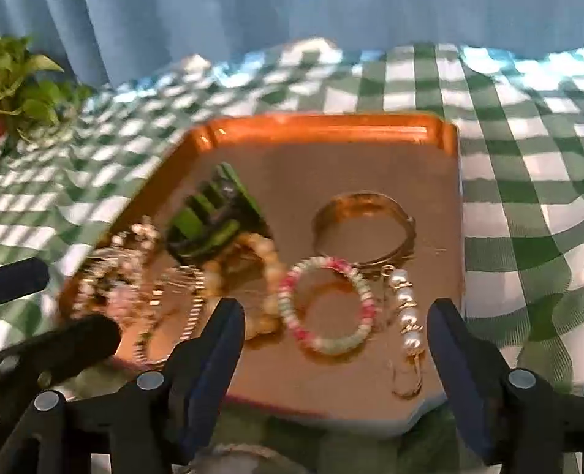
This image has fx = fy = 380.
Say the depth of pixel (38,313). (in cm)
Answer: 23.7 cm
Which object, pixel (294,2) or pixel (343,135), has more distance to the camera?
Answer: pixel (294,2)
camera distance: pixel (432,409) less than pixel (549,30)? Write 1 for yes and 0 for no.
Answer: 1
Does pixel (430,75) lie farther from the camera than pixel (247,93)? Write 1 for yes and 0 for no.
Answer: 0
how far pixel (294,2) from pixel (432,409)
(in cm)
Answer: 50.5 cm
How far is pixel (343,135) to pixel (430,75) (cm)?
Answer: 13.7 cm
